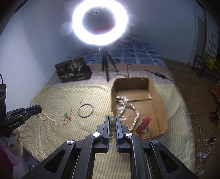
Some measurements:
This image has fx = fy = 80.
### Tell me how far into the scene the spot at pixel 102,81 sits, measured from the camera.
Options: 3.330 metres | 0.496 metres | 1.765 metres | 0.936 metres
0.496 metres

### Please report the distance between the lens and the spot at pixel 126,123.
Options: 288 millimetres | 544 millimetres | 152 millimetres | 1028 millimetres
288 millimetres

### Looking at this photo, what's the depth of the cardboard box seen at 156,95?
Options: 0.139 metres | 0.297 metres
0.297 metres

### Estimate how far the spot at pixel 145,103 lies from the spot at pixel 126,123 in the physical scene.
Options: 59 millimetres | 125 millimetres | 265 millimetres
125 millimetres

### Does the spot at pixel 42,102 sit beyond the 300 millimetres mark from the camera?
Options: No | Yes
Yes

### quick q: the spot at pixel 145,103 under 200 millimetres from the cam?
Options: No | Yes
No

